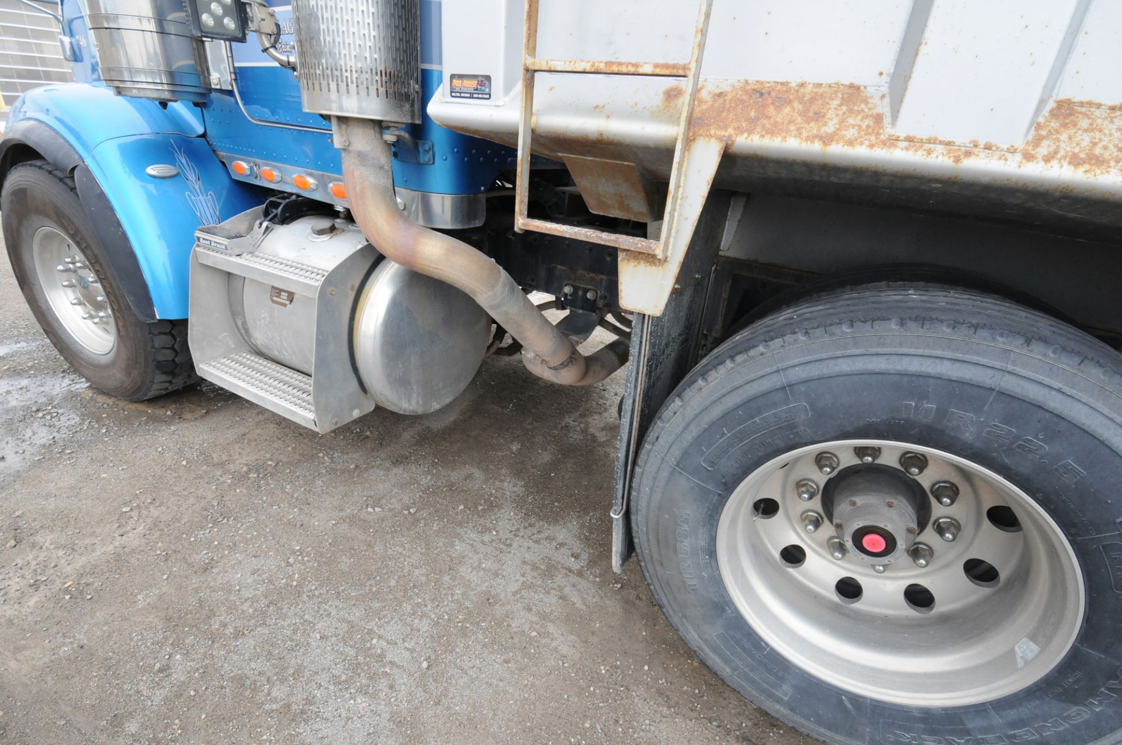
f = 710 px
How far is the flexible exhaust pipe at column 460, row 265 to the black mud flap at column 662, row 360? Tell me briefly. Around 0.48 meters.
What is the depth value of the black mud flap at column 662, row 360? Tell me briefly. Around 1.51 meters.
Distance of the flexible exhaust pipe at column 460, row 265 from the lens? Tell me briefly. Close to 1.53 meters.
